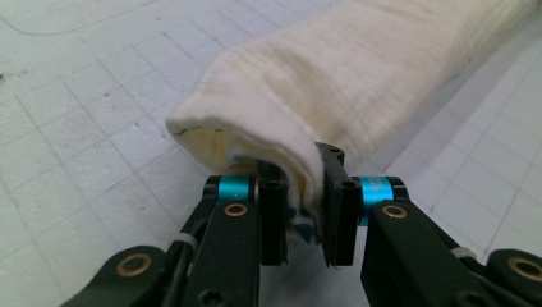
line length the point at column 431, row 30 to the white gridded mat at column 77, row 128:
17.6 centimeters.
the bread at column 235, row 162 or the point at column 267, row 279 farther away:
Not found.
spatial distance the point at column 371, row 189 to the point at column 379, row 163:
3.9 centimeters.
